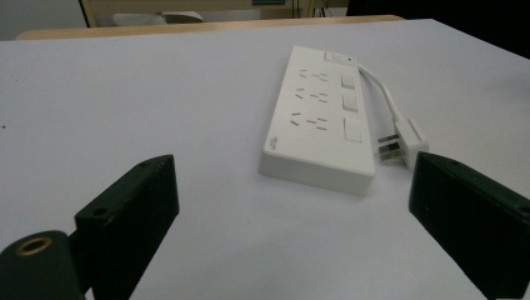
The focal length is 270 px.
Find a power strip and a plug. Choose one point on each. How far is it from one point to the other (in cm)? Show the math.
Power strip: pixel (316, 153), depth ≈ 20.5 cm
Plug: pixel (408, 141), depth ≈ 22.0 cm
Difference in the image plane ≈ 7.8 cm
Depth difference = 22.0 − 20.5 = 1.5 cm
Distance = √(difference in the image plane² + depth difference²) = √(7.8² + 1.5²) = 7.9 cm
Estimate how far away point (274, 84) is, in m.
0.323
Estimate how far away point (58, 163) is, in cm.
19.9
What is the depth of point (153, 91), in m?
0.281
